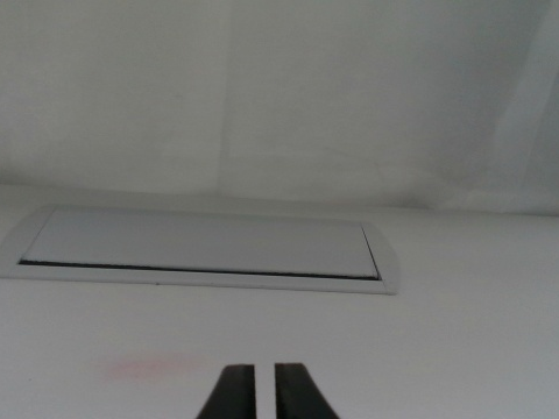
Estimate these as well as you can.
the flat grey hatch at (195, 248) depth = 466 millimetres
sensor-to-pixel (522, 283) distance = 473 millimetres
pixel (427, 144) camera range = 543 millimetres
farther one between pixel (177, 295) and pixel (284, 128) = pixel (284, 128)
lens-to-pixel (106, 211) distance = 509 millimetres
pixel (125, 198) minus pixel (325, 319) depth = 141 millimetres
